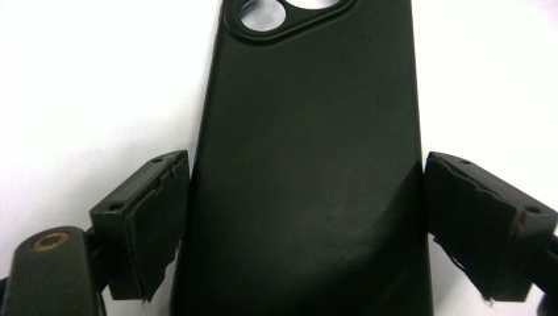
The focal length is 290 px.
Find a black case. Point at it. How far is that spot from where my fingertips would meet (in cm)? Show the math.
Where the fingertips would meet: at (303, 177), depth ≈ 11.4 cm
Black case: at (304, 242), depth ≈ 8.5 cm
Forward = object depth - fingertip depth = 8.5 - 11.4 = -2.9 cm
Right of the fingertips ≈ -0.2 cm
Down from the fingertips ≈ 1.8 cm
Distance = sqrt(forward^2 + right^2 + down^2) = sqrt((-2.9)^2 + (-0.2)^2 + 1.8^2) = 3.4 cm
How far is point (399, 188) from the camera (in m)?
0.09
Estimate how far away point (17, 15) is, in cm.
12.5
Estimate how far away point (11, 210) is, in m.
0.10
